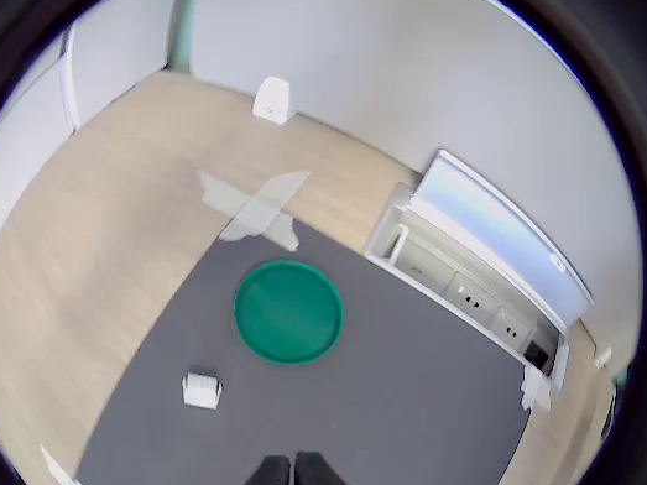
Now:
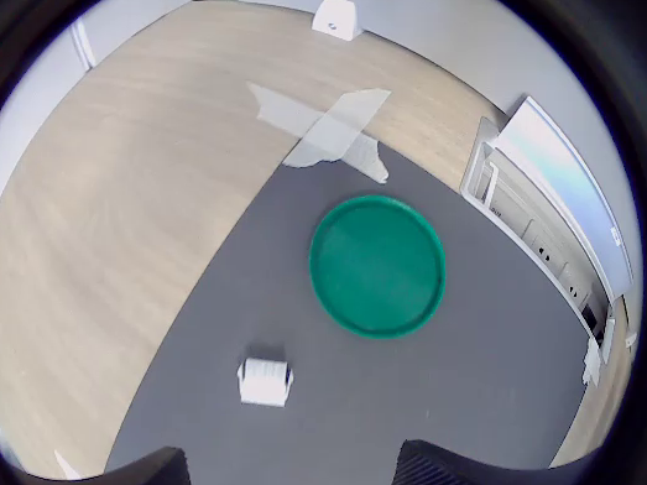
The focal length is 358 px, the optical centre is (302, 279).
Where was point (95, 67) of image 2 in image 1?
[78, 131]
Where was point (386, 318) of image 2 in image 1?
[292, 350]
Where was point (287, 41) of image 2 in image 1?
[232, 127]
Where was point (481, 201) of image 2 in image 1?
[386, 259]
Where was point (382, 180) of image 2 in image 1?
[293, 248]
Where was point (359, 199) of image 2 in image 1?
[273, 263]
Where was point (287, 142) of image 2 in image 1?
[222, 221]
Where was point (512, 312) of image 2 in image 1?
[414, 346]
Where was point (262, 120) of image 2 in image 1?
[205, 203]
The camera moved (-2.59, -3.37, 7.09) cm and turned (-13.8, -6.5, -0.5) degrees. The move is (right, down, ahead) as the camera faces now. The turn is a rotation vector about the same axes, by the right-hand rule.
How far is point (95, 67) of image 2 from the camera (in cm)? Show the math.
Match in image 1: (78, 131)
Lens distortion: too large to triangulate
Depth by eye ≈ 24.1 cm
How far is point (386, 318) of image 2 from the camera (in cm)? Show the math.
Match in image 1: (292, 350)
Lens distortion: small
With the camera's turn undone = (292, 350) rotated by (13.8, 6.5, 0.5) degrees = (332, 263)
Shift in y = 263 - 318 = -55 px
Pixels from centre = 263 - 279 = -16 px
Depth = (focal length · move down - pixels from centre · move ahead) / shift = (358 · (-3.37) - (-16) · 7.09) / (-55) = (-1206.46 - (-113.44)) / (-55) = -1093.02 / (-55) = 19.9 cm
